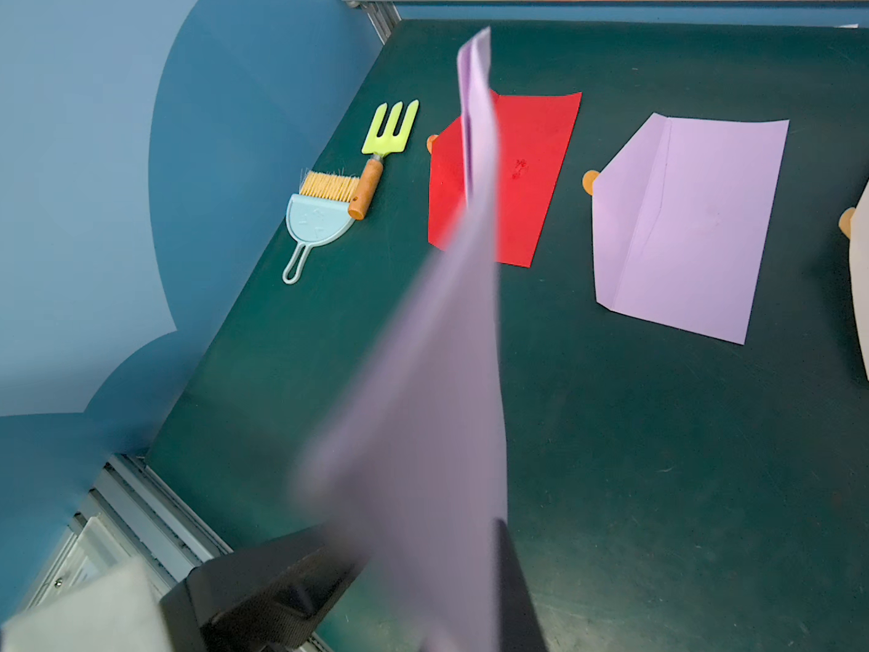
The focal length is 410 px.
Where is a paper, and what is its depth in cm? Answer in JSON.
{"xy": [686, 185], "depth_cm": 42.3}
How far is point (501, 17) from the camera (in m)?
0.605
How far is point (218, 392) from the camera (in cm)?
52.7
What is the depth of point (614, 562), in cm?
32.9
